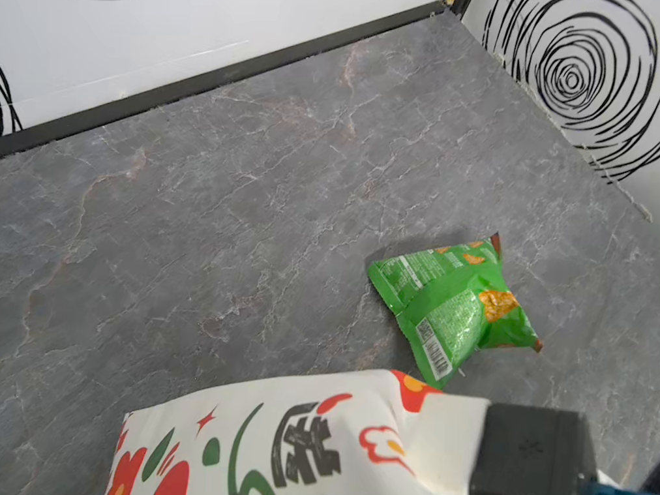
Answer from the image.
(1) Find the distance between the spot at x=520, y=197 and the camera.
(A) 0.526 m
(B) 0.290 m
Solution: (A)
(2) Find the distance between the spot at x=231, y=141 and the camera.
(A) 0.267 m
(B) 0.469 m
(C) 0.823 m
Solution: (B)
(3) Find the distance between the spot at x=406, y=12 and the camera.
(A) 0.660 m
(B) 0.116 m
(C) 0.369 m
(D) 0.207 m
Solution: (A)
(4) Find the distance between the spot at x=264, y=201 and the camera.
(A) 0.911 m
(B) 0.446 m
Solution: (B)
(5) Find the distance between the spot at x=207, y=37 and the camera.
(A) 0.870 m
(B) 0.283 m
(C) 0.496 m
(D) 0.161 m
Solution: (C)
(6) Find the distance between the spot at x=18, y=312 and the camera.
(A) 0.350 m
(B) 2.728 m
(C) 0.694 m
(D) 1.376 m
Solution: (A)
